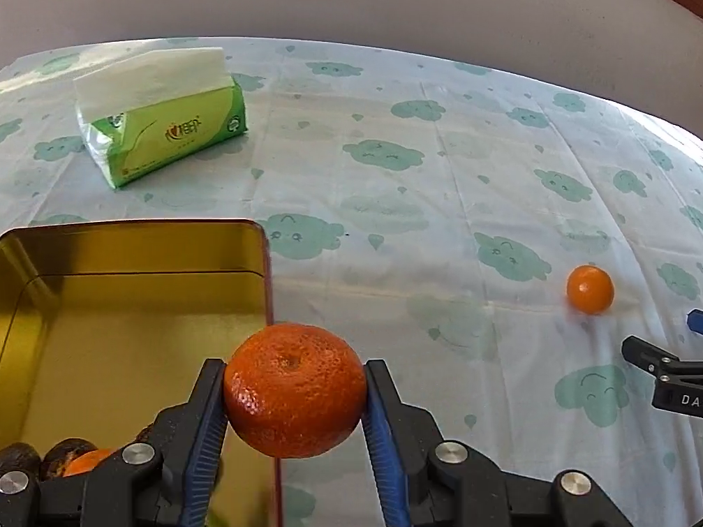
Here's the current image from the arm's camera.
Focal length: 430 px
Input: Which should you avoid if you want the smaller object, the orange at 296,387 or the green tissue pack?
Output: The green tissue pack.
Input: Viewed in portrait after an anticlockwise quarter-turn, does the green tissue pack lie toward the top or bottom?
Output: Bottom.
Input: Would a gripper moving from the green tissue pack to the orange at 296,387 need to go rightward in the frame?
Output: Yes.
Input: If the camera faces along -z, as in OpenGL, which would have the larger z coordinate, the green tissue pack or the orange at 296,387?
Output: The orange.
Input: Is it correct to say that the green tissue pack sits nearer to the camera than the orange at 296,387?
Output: No.
